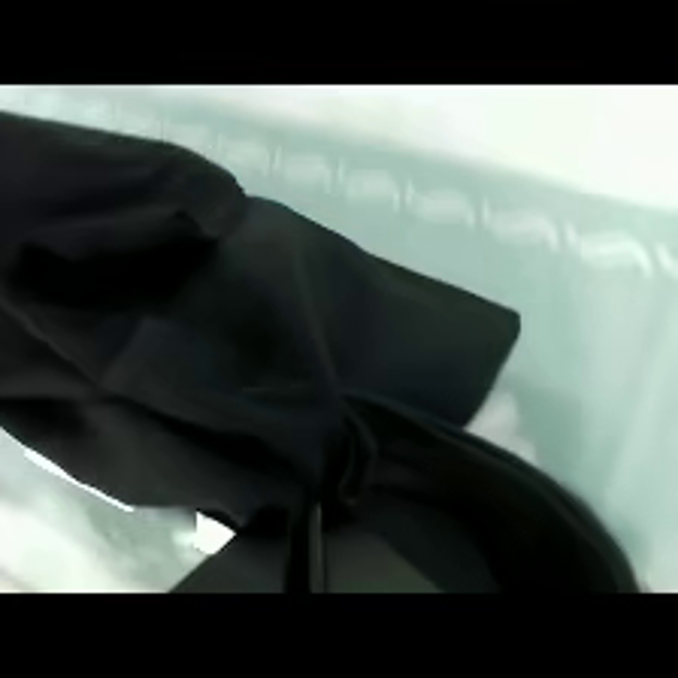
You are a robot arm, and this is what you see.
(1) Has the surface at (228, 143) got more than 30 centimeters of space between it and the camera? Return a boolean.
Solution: True
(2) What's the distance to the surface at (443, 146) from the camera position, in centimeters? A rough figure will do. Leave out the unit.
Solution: 30
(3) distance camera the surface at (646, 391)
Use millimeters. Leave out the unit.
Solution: 271
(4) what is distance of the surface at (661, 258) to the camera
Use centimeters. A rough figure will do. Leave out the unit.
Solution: 26
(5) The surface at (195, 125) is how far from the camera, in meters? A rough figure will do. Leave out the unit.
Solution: 0.36
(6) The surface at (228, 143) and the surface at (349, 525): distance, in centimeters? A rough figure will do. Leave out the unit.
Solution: 25
